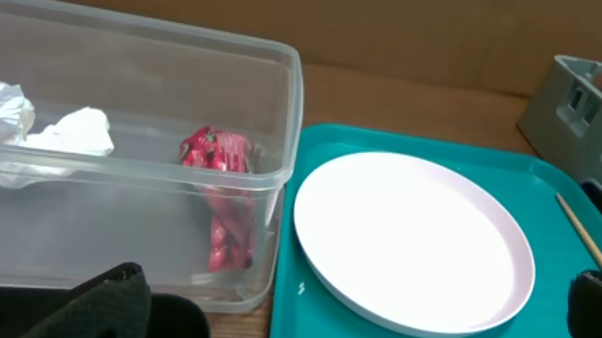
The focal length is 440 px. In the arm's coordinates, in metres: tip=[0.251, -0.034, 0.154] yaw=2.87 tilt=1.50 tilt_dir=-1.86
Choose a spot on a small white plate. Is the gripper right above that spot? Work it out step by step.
Small white plate: at (415, 244)
Spot straight below the gripper: below the picture
Offset right in the picture ≈ 0.083 m
Offset up in the picture ≈ 0.186 m
Picture right, in the arm's axes = (cos(yaw), sin(yaw)) = (cos(2.87), sin(2.87)) = (-0.963, 0.268)
Picture up, in the arm's axes = (-sin(yaw), cos(yaw)) = (-0.268, -0.963)
Move = offset right × picture right + offset up × picture up = 0.083 × (-0.963, 0.268) + 0.186 × (-0.268, -0.963) = (-0.130, -0.157) m
Target = tip + move = (0.251, -0.034) + (-0.130, -0.157) = (0.121, -0.191) m
Distance to move = √((-0.130)² + (-0.157)²) = 0.204 m
Lined up (within 0.02 m)? 0.204 ≥ 0.02, so no
